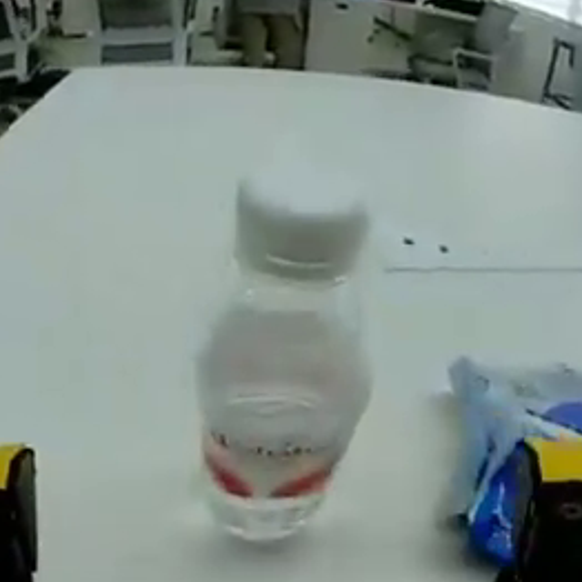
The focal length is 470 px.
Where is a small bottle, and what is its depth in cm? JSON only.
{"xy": [285, 374], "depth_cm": 12.0}
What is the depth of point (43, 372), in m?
0.265
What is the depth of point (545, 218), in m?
0.479
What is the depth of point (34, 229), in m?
0.390
